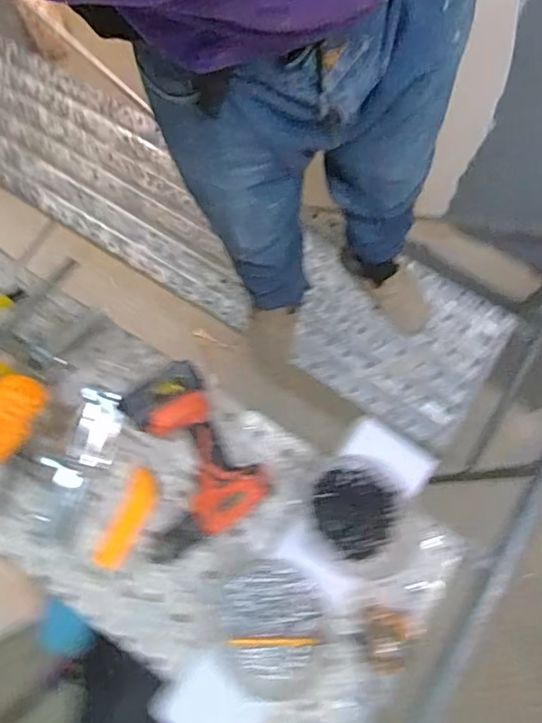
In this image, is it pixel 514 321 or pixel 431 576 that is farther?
pixel 514 321

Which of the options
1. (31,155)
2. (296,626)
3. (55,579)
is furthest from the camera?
(31,155)

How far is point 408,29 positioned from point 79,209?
43.25 inches

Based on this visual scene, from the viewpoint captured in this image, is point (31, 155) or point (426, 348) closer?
point (426, 348)

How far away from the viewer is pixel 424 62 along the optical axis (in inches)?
22.39

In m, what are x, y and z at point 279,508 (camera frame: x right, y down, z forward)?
(0.012, 0.214, 0.764)

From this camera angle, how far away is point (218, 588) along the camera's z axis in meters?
0.761

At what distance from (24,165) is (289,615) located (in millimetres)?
1365

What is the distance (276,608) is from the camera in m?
0.706

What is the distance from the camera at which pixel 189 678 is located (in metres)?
0.713

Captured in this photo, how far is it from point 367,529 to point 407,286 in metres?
0.724

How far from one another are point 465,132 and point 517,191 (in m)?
0.231

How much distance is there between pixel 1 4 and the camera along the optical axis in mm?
1646

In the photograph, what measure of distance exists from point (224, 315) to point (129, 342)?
0.470 meters

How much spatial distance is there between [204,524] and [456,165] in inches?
41.82

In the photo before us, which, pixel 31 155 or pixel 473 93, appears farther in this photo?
pixel 31 155

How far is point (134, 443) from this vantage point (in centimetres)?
80.5

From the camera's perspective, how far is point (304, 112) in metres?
0.554

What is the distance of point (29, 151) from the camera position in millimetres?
1468

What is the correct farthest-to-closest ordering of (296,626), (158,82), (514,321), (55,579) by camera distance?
(514,321) → (55,579) → (296,626) → (158,82)

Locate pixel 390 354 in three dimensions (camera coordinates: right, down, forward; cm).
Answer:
(28.4, -1.8, 124.8)

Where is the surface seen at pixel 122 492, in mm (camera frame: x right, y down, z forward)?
(-226, 199, 796)

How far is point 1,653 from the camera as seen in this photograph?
4.545ft
